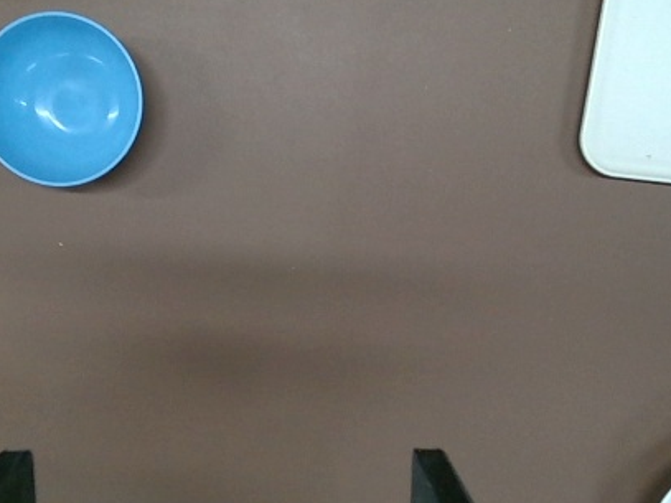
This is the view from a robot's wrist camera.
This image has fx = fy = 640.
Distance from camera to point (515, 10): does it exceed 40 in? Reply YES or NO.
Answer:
NO
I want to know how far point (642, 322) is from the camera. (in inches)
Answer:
23.8
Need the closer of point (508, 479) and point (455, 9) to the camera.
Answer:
point (455, 9)
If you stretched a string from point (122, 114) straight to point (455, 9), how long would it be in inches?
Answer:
11.5
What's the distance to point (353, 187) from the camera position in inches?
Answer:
21.9
